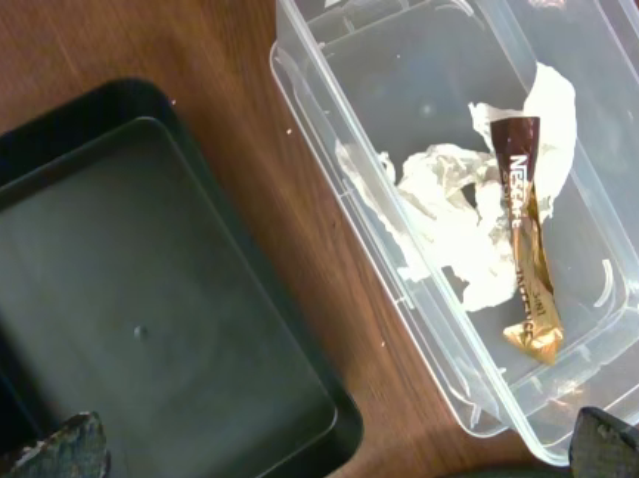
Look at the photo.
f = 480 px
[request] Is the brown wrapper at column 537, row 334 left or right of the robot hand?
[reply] right
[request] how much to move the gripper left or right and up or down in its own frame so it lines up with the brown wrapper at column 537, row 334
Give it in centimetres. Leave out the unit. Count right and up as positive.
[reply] (13.7, -11.9)
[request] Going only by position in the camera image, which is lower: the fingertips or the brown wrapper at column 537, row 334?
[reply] the fingertips
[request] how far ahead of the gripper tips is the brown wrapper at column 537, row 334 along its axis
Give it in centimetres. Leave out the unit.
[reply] 21.2
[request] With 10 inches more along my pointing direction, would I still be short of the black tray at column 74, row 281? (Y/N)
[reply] N
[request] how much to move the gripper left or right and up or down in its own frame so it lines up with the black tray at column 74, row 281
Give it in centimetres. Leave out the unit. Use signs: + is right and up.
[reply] (-17.4, -7.2)
